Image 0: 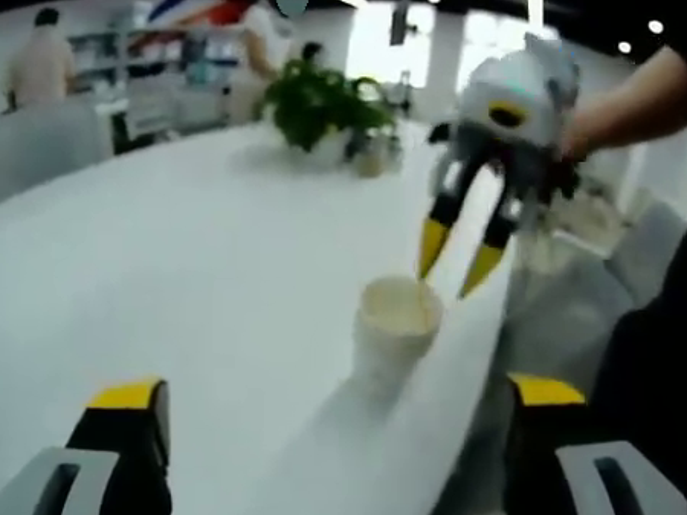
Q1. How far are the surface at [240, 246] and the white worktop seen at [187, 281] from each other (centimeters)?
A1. 12.0

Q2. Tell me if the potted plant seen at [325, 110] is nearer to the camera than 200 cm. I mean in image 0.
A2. yes

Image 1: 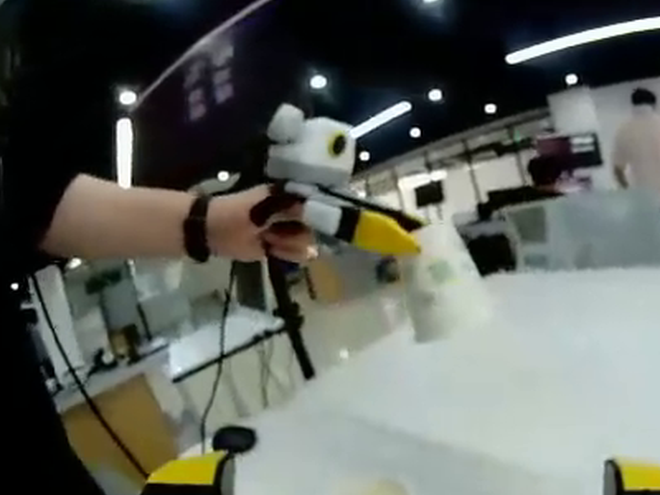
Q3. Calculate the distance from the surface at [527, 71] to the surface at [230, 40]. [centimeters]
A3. 462.6

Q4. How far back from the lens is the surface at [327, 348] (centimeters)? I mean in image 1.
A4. 359.8

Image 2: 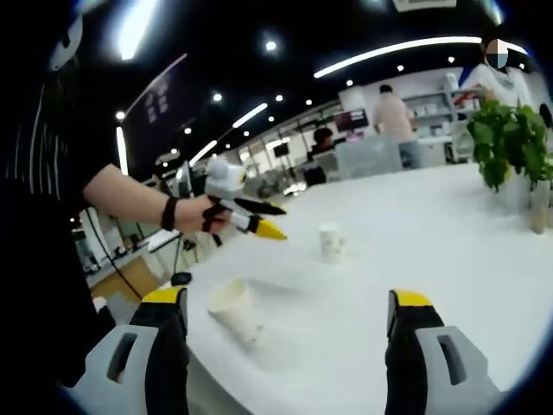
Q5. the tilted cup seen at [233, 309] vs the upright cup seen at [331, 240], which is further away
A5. upright cup

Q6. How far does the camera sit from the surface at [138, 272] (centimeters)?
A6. 137.6

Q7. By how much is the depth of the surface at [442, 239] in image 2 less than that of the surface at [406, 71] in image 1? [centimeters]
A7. 353.4

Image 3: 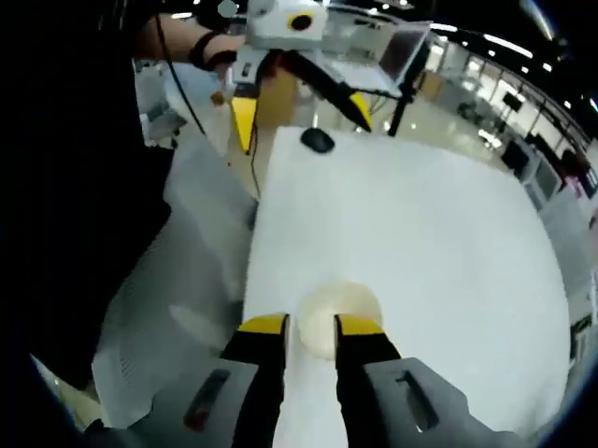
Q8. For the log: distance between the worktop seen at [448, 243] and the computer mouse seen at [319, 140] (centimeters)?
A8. 36.8

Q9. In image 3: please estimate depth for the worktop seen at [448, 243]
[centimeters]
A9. 32.6

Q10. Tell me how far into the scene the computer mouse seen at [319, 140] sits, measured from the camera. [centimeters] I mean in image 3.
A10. 44.0

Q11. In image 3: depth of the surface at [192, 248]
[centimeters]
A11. 21.5

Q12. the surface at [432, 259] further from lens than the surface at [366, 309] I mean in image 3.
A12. yes

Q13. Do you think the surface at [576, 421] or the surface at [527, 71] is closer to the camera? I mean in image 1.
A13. surface at [576, 421]

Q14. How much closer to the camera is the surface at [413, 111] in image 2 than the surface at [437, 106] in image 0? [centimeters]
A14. 134.4

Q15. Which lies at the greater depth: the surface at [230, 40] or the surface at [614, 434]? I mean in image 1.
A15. surface at [230, 40]

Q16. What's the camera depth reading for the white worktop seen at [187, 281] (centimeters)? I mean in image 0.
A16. 42.0

